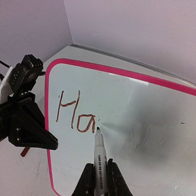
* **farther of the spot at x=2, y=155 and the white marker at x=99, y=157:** The spot at x=2, y=155
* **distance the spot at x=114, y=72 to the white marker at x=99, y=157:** 8 centimeters
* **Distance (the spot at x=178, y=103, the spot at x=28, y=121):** 19 centimeters
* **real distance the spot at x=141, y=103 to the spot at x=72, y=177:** 17 centimeters
